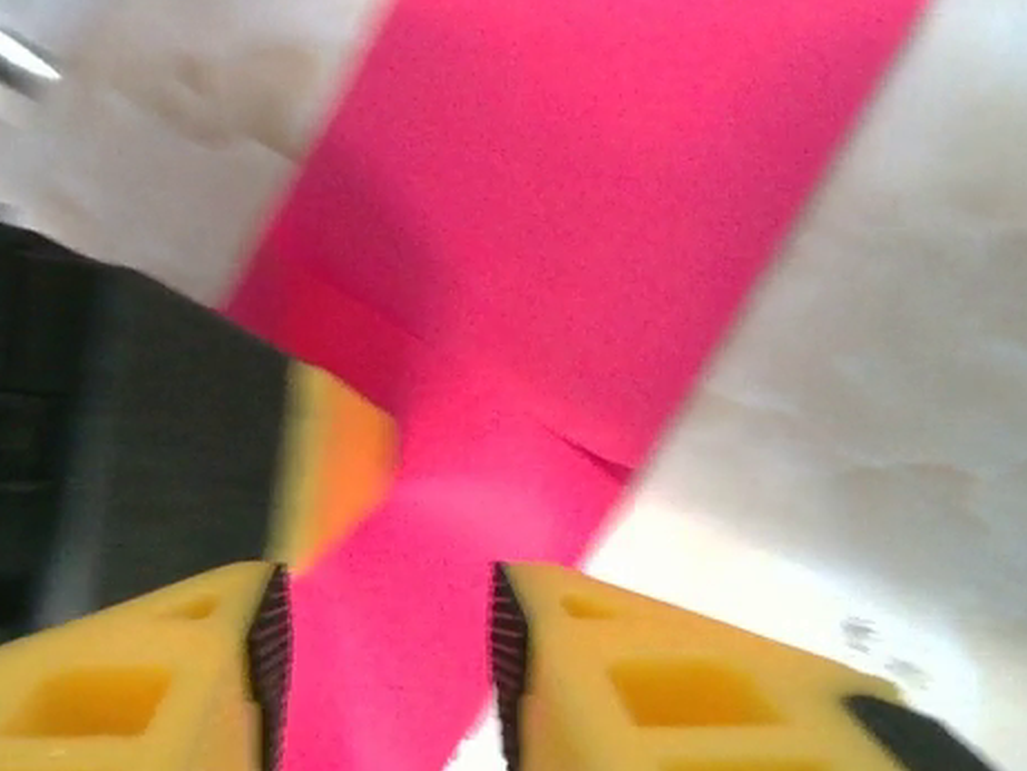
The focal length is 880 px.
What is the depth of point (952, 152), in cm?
14.2
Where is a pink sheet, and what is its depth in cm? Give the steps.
Location: (620, 67)
Edges: (285, 202), (665, 422)
Size in pixels = sqrt((665 - 285)^2 + (422 - 202)^2) = 439 px
Physical size ≈ 9.1 cm
Depth = focal length * physical size / size in pixels = 880 * 9.1 / 439 = 18.2 cm
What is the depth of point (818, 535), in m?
0.143
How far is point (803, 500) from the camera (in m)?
0.144
